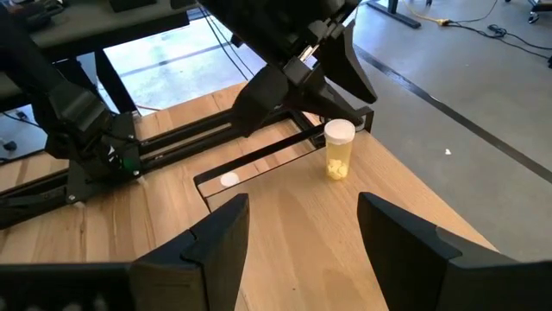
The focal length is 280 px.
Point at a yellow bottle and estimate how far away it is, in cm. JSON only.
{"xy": [338, 149], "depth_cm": 24.5}
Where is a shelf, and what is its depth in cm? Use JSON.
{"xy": [319, 207], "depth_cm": 26.4}
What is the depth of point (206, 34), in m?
2.88
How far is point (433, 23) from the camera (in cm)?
257.5
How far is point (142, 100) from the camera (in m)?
2.17
